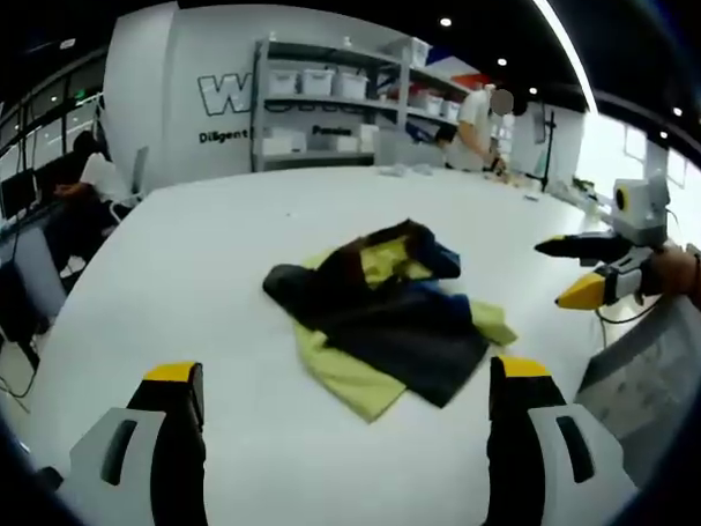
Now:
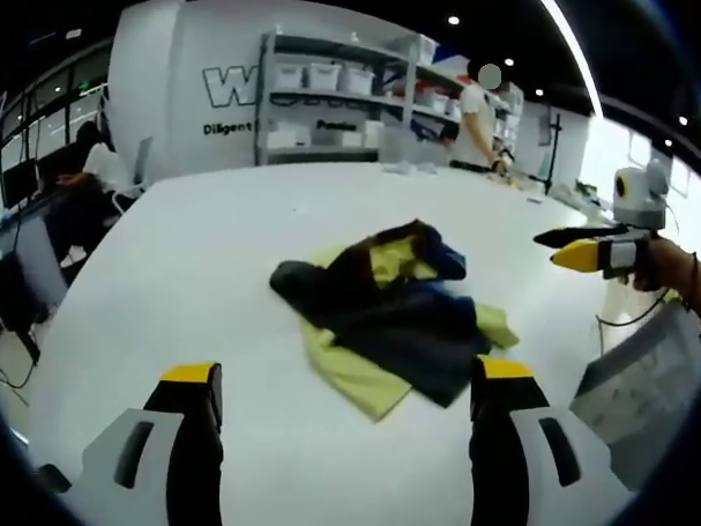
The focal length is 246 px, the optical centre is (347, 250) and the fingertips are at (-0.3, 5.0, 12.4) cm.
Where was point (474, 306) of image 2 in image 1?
[469, 304]
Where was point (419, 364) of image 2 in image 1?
[414, 364]
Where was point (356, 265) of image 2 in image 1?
[346, 266]
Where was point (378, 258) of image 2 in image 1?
[370, 259]
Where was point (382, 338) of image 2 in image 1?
[375, 338]
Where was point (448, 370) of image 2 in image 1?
[444, 369]
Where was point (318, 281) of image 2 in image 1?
[308, 283]
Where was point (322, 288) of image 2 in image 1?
[311, 290]
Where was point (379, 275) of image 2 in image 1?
[371, 276]
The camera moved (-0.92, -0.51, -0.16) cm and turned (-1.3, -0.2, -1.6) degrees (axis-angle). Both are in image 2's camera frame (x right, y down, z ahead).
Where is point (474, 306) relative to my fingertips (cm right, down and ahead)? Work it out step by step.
Same point in image 1: (469, 304)
Lens distortion: too large to triangulate
Estimated depth ≈ 23.3 cm
Right of the camera ≈ 13.6 cm
Down from the camera ≈ 6.0 cm
Offset = (right, down, depth) − fingertips = (13.6, 6.0, 23.3) − (-0.3, 5.0, 12.4) = (13.9, 1.0, 10.9) cm
Between the fingers? no
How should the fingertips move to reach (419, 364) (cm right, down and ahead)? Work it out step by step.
Same point in image 1: (414, 364)
Lens distortion: too large to triangulate
Estimated depth ≈ 20.1 cm
Right of the camera ≈ 6.7 cm
Down from the camera ≈ 10.5 cm
Offset = (right, down, depth) − fingertips = (6.7, 10.5, 20.1) − (-0.3, 5.0, 12.4) = (7.0, 5.5, 7.7) cm
Between the fingers? no
